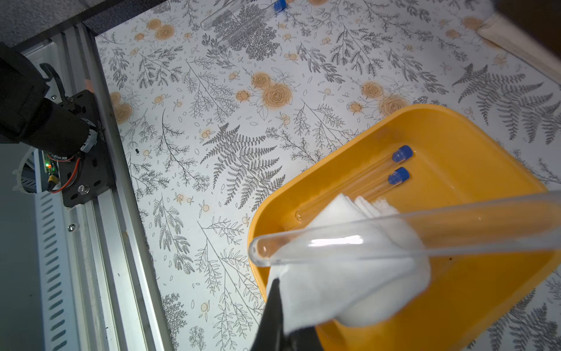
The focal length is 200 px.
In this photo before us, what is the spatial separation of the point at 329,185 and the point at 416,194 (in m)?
0.10

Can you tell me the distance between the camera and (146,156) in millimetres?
301

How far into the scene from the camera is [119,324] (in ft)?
0.82

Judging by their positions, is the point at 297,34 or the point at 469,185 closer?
the point at 469,185

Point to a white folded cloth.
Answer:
[348, 273]

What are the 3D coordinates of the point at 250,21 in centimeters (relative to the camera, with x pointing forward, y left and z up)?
(33.0, 5.5, 24.4)

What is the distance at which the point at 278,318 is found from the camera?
6.9cm

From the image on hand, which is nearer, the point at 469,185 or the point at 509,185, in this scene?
the point at 509,185

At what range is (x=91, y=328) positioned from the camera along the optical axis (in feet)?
0.83

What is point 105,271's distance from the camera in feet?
0.88

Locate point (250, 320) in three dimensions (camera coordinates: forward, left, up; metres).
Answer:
(0.227, 0.037, -0.154)

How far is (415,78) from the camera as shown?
266 mm

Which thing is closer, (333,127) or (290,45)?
(333,127)

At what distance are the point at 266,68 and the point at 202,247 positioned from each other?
26.0 centimetres

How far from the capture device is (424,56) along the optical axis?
271mm

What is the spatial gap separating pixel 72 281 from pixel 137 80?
0.30 meters

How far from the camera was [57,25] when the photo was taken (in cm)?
40.3

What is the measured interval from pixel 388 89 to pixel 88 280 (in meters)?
0.48
